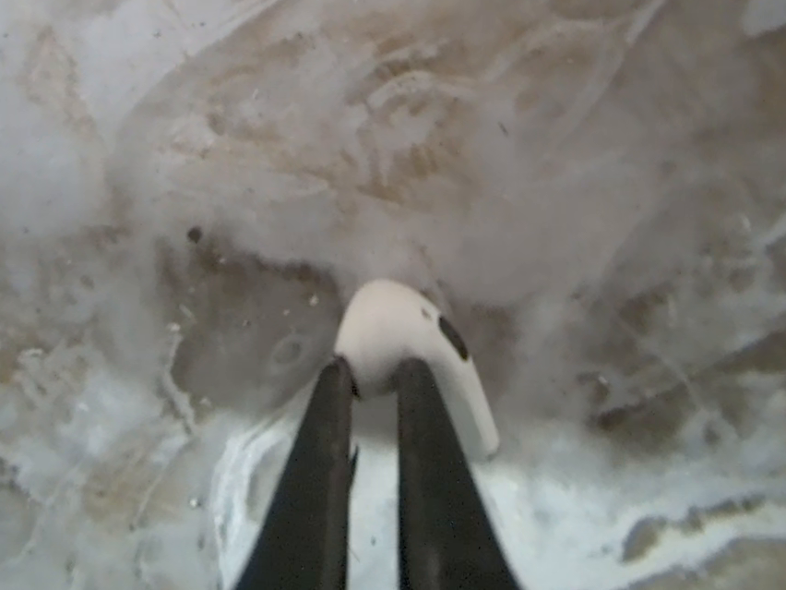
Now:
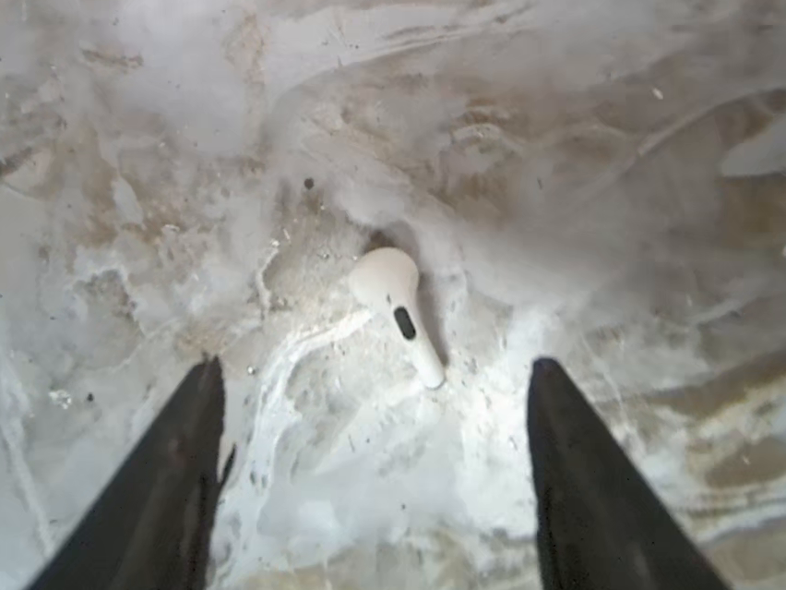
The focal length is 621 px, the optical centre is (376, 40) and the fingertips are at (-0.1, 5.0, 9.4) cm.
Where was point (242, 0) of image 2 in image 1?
[26, 12]
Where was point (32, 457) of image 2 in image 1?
out of view
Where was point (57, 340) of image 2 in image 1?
out of view
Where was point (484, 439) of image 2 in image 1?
[523, 488]
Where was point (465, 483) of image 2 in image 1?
[515, 553]
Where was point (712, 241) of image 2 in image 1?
[756, 131]
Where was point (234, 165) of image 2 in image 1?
[87, 242]
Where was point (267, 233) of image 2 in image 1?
[158, 318]
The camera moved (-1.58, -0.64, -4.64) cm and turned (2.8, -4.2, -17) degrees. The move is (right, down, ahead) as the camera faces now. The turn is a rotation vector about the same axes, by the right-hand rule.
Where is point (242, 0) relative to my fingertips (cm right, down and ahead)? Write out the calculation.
In image 1: (26, 12)
Lens distortion: small
With the camera's turn undone = (26, 12) rotated by (-2.8, 4.2, 17) degrees = (102, -48)
Disparity in x = 102 - 242 = -140 px
Pixels from centre = 102 - 376 = -274 px
Depth = (focal length × move right - pixels from centre × move ahead) / disparity = (621 × (-1.58) - (-274) × (-4.64)) / (-140) = (-981.18 - 1271.36) / (-140) = -2252.54 / (-140) = 16.1 cm
Right of the camera = (x - centre x) × depth / focal length = (242 - 376) × 16.1 / 621 = -3.5 cm
Down from the camera = (y - centre y) × depth / focal length = (0 - 40) × 16.1 / 621 = -1.0 cm
Offset = (right, down, depth) - fingertips = (-3.5, -1.0, 16.1) - (-0.1, 5.0, 9.4) = (-3.4, -6.0, 6.7) cm
Between the fingers? no
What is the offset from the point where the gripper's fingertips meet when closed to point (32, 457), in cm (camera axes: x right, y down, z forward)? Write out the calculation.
In image 1: out of view, so can't triangulate
Depth ≈ 17.7 cm
Right of the camera ≈ -9.8 cm
Down from the camera ≈ 11.1 cm
Offset = (right, down, depth) - fingertips = (-9.8, 11.1, 17.7) - (-0.1, 5.0, 9.4) = (-9.7, 6.1, 8.3) cm
Between the fingers? no
